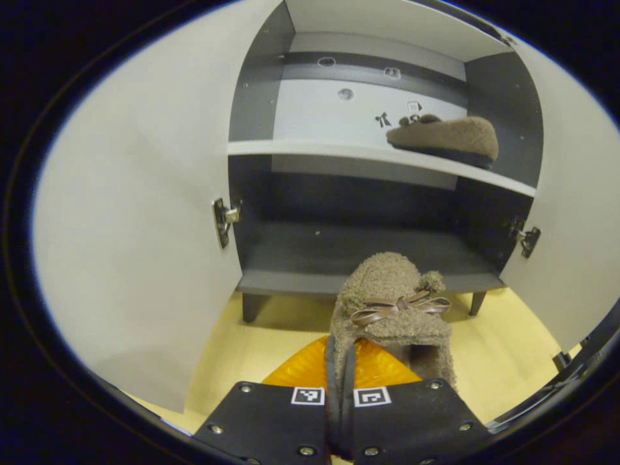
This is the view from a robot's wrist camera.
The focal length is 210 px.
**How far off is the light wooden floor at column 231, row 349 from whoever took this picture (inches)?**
15.3

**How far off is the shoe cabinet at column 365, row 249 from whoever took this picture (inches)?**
16.1

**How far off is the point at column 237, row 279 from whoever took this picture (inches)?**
12.5

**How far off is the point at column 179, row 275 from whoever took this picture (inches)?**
6.8

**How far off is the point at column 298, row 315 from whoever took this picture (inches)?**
18.4

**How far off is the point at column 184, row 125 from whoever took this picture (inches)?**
5.5

